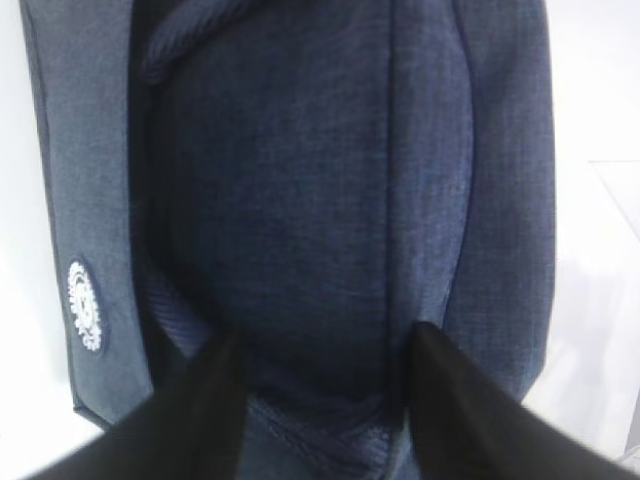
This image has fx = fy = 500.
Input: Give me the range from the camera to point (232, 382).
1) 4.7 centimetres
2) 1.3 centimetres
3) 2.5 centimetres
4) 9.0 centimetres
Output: 4
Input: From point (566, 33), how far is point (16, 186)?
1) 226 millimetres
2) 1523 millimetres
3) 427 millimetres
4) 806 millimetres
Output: 3
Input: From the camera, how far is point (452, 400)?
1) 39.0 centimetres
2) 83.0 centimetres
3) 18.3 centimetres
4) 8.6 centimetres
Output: 4
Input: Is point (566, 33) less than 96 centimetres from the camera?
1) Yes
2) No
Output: 1
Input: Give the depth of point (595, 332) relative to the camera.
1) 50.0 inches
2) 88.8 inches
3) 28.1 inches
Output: 3
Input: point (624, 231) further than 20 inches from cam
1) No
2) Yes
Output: 2
